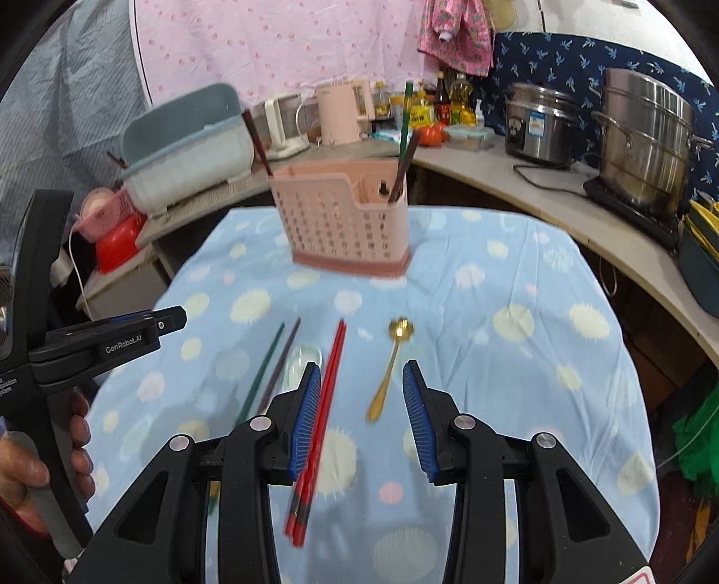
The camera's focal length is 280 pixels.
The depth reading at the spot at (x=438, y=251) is 0.398 metres.
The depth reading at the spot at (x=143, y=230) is 0.553 metres.
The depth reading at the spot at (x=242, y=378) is 0.282 metres.
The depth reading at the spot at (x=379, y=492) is 0.185 metres.
